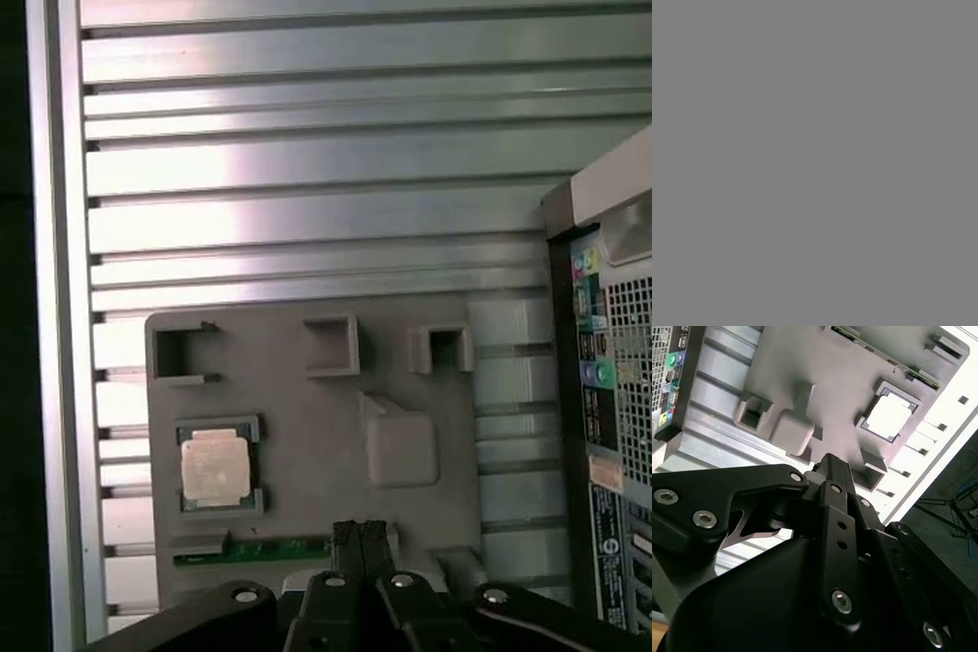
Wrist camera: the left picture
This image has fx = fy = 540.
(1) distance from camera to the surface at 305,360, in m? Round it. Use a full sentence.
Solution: Seen from the camera, the surface at 305,360 lies at a depth of 0.36 metres.
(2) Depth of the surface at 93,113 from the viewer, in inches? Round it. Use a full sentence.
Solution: From the lens, the surface at 93,113 is about 15 inches away.
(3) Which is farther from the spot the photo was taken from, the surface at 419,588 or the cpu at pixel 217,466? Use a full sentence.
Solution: Between the surface at 419,588 and the cpu at pixel 217,466, the object deeper in the scene is the cpu at pixel 217,466.
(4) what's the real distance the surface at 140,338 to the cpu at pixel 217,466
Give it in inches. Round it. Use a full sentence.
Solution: In the real scene, the surface at 140,338 and the cpu at pixel 217,466 are separated by 4 inches, point to point.
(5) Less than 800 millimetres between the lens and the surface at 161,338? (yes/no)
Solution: Yes.
